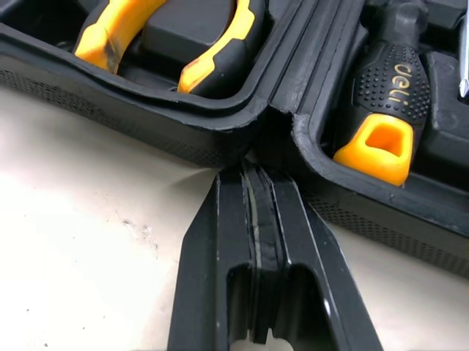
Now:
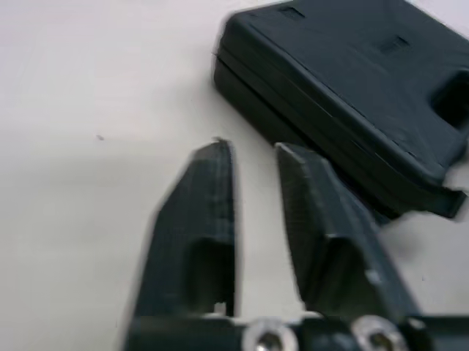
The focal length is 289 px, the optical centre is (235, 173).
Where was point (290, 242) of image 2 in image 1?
on the gripper
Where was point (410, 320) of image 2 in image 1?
on the gripper
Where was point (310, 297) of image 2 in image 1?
on the gripper
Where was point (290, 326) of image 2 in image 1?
on the gripper
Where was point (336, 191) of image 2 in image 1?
on the gripper
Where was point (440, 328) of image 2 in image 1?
on the gripper
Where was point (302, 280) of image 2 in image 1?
on the gripper
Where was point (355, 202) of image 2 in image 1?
on the gripper
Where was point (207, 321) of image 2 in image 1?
on the gripper
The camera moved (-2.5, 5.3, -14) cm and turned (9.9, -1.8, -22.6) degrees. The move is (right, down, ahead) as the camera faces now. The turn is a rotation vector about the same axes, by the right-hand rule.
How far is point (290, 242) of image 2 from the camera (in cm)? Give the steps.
In image 1: it moves with the camera, so can't triangulate
Estimated depth ≈ 7.6 cm
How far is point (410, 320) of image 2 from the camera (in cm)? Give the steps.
In image 1: it moves with the camera, so can't triangulate
Estimated depth ≈ 5.1 cm
